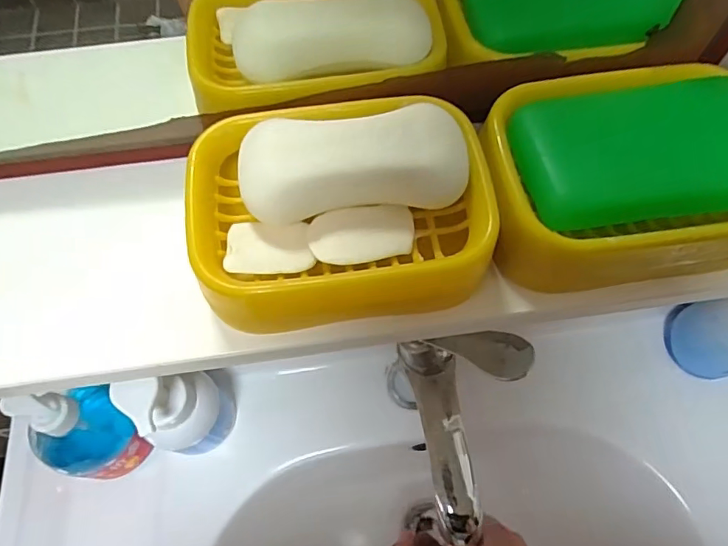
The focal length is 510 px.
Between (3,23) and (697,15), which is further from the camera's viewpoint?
(3,23)

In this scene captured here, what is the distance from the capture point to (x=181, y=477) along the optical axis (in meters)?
0.517

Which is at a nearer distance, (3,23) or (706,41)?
(706,41)

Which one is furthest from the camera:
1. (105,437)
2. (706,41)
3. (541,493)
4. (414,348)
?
(541,493)

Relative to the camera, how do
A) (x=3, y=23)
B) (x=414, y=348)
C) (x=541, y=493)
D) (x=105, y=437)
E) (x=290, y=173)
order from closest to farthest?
(x=290, y=173)
(x=414, y=348)
(x=105, y=437)
(x=541, y=493)
(x=3, y=23)

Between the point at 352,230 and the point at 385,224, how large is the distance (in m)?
0.014

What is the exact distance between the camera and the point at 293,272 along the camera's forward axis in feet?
0.657

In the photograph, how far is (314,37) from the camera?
8.98 inches

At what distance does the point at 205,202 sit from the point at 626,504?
1.762ft

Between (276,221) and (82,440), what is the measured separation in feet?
1.235

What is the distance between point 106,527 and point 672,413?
0.578 meters

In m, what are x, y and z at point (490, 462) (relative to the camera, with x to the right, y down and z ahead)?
(0.158, 0.237, 0.642)

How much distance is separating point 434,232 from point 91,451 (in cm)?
41.0

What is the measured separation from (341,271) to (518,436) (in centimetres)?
49.7

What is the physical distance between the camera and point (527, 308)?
0.218 meters

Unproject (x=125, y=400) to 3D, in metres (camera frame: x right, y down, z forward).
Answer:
(-0.171, 0.091, 0.367)

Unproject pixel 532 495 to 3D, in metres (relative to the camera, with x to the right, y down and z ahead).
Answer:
(0.202, 0.265, 0.612)

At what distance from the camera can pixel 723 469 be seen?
1.716 ft

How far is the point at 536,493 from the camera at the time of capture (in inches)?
23.94

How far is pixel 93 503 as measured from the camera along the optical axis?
48.3 centimetres

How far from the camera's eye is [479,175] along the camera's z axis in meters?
0.207

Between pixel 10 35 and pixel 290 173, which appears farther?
pixel 10 35

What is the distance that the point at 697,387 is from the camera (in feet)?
1.772
